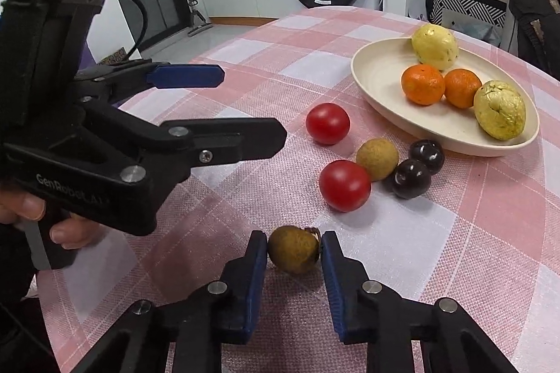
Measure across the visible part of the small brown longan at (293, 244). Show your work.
True span ~ 2.3 cm
Opposite edges: (292, 274), (295, 226)
Apparent span = sqrt((295 - 292)**2 + (274 - 226)**2) = 48 px
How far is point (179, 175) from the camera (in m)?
0.078
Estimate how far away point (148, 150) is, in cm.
7.2
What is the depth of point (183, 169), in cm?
7.9
